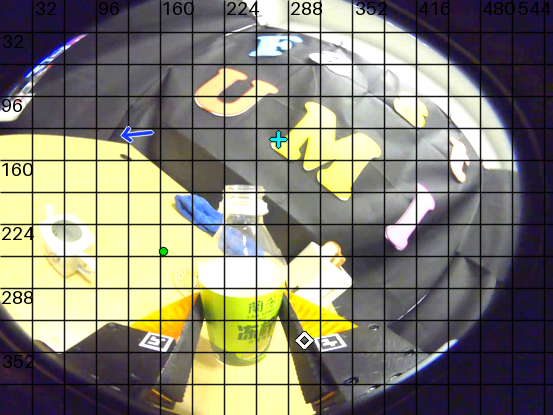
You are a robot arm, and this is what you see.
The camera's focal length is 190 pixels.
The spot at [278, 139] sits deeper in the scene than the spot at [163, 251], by 379 mm.
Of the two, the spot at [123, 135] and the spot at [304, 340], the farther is the spot at [123, 135].
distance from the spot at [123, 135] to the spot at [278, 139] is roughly 823 mm
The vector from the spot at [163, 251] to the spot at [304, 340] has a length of 324 mm.
